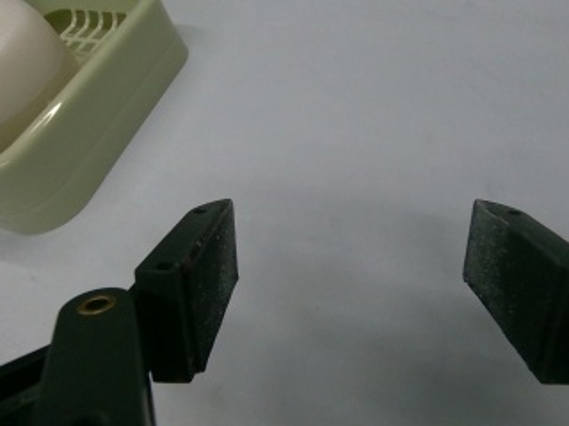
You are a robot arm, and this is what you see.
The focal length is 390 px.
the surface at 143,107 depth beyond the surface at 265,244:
4.2 cm.
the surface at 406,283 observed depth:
12.1 cm.
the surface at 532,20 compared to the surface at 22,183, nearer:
The surface at 22,183.
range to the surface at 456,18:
18.2 cm.
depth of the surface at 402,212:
13.5 cm.
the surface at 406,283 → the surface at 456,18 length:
14.0 cm.
